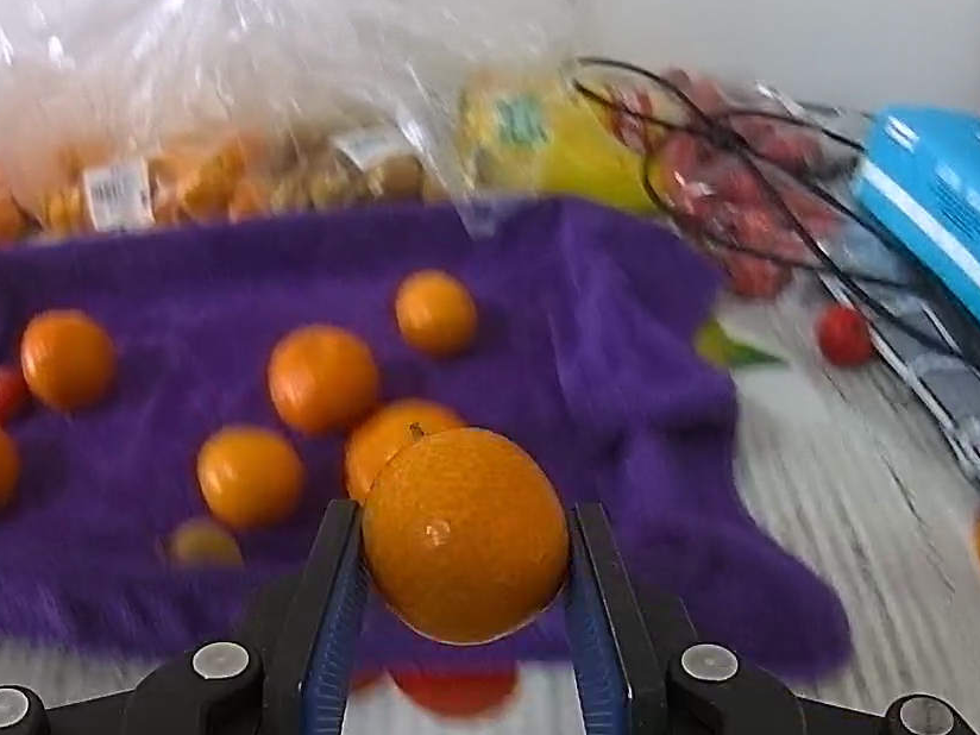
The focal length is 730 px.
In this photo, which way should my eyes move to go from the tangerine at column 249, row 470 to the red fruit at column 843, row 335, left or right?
right
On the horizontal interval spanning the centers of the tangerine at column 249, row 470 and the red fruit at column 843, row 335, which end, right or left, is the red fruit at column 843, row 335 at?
right
